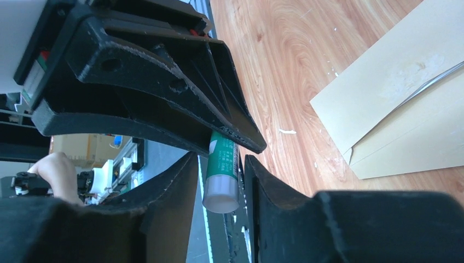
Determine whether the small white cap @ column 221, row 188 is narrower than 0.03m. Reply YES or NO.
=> YES
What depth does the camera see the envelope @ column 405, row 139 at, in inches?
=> Around 9.5in.
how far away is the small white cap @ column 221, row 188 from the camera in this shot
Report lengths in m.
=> Its depth is about 0.121m.
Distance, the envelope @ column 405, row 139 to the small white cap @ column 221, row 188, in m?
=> That's roughly 0.223m.
